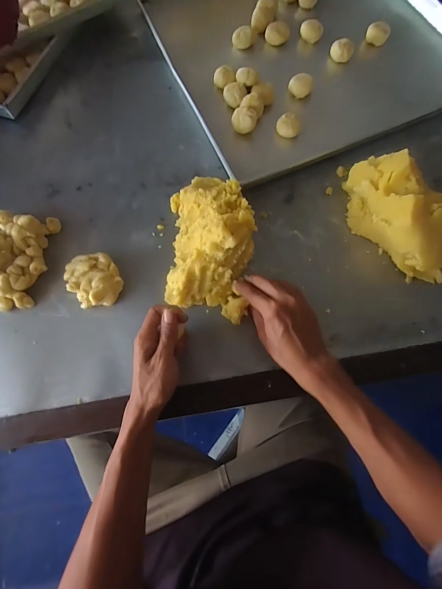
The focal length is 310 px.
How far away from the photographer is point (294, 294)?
0.394m

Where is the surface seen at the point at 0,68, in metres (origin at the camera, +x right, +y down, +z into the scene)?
(-0.395, -0.404, 0.556)

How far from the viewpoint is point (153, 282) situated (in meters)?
0.461

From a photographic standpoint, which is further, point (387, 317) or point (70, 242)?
point (70, 242)

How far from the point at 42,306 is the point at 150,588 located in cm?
40.6

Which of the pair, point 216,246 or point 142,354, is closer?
point 142,354

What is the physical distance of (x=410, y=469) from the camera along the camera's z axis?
312 millimetres

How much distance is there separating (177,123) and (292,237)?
0.276 metres

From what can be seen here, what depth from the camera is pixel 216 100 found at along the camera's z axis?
55.8cm

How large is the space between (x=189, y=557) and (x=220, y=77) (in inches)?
29.29

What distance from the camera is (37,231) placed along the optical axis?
1.528ft

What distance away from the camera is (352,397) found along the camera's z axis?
1.120 feet

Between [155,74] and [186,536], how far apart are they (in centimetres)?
73.8

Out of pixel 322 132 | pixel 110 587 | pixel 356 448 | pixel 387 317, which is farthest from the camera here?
pixel 322 132

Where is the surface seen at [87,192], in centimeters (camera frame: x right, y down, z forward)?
(-21.6, -16.4, 50.0)

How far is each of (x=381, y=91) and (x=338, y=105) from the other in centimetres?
8.0

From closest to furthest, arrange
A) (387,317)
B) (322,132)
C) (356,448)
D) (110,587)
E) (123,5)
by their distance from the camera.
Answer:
(110,587), (356,448), (387,317), (322,132), (123,5)

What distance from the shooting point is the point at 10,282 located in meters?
0.428

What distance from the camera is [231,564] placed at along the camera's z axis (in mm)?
377

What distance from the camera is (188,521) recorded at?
454 millimetres

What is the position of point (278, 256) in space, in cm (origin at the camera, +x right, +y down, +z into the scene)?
(8.7, -5.8, 47.0)

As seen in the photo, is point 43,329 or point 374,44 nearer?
point 43,329

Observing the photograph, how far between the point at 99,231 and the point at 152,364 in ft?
0.832
